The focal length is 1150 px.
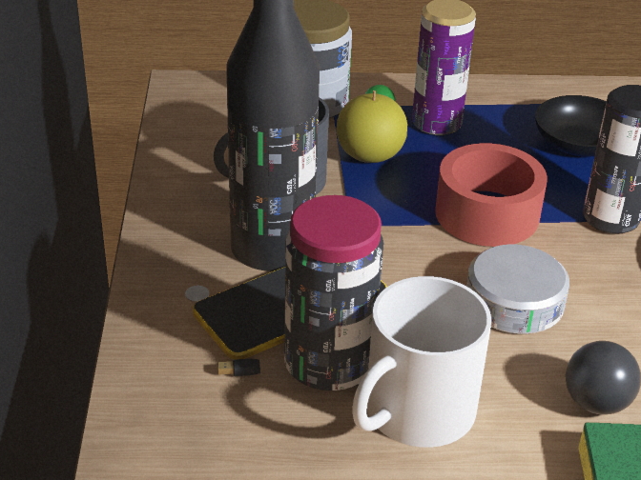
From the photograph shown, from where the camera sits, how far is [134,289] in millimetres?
997

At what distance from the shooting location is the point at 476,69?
2910 mm

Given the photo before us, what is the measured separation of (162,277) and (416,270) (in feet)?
0.738

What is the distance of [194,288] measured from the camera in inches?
39.28

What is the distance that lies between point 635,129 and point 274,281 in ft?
1.113

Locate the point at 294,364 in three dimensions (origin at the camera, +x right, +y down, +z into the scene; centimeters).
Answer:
(-2.1, 9.7, 90.1)

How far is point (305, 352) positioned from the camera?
883 millimetres

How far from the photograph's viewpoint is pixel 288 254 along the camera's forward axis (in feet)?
2.776

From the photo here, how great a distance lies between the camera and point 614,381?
2.824ft

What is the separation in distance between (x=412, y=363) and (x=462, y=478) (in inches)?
3.91

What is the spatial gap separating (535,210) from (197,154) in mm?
344

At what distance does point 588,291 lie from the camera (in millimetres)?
1013

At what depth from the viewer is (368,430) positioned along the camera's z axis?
33.22 inches

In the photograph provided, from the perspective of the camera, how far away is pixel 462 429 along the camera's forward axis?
0.868 meters

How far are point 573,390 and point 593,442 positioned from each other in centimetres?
5.3

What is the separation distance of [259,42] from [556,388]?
0.360 metres

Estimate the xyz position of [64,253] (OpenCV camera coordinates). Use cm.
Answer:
(-26.6, 1.4, 119.3)

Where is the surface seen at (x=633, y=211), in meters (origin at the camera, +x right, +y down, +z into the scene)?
(0.287, -0.026, 1.057)
